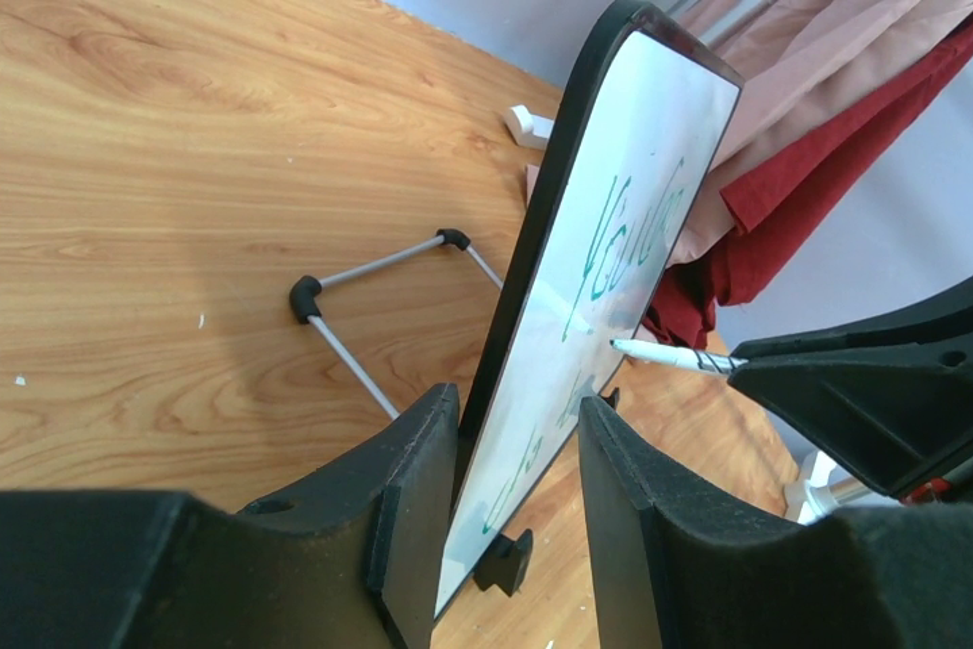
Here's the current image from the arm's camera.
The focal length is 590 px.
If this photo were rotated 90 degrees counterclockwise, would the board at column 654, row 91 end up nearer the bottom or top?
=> Top.
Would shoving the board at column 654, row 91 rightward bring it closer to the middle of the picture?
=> No.
